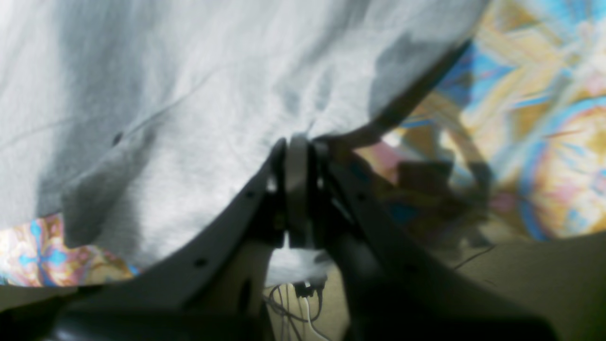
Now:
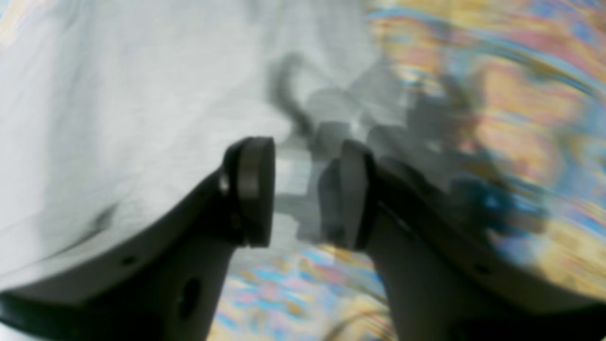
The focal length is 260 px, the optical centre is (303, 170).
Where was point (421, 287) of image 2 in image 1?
on the gripper
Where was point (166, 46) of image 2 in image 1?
out of view
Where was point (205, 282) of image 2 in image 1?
on the gripper
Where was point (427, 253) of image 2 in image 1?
on the gripper
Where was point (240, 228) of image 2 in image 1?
on the gripper
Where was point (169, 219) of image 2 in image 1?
on the gripper
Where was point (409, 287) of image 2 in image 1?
on the gripper
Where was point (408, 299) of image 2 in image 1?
on the gripper
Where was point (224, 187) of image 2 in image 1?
on the gripper
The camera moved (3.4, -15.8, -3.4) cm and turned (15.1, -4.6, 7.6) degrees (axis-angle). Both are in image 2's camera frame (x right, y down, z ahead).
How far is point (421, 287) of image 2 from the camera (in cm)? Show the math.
In image 1: it moves with the camera, so can't triangulate
Depth by eye ~ 6.6 cm
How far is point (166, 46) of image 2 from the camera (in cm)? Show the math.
In image 1: out of view, so can't triangulate
Depth by eye ~ 23.3 cm
